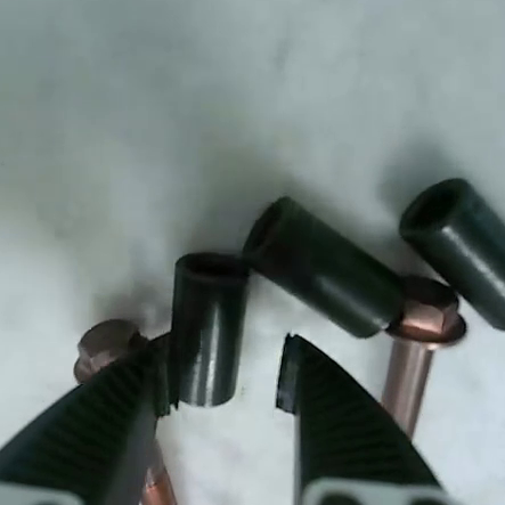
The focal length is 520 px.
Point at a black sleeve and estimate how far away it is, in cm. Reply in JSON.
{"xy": [211, 341], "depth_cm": 13.1}
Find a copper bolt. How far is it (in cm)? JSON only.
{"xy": [415, 355], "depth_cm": 13.9}
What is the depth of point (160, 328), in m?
0.14
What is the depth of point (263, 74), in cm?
11.9
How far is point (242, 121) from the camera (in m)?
0.12
